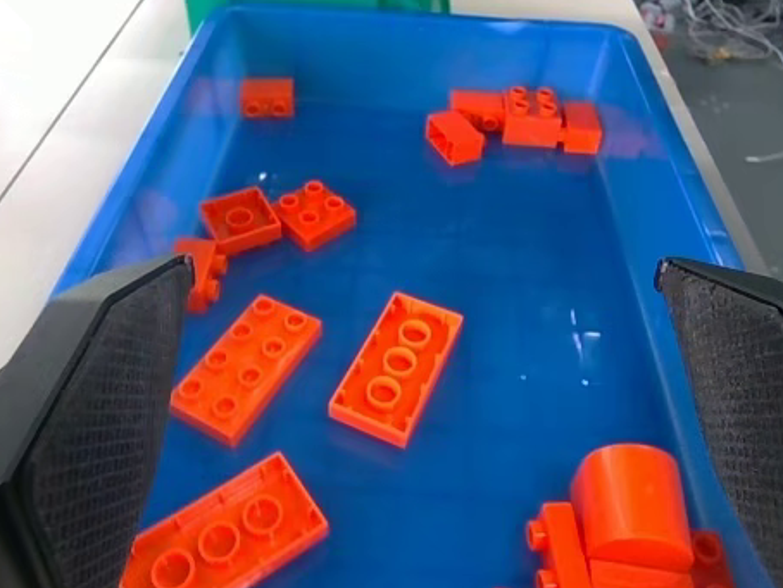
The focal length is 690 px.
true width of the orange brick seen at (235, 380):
3.0 cm
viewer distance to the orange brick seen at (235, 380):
24.5 cm
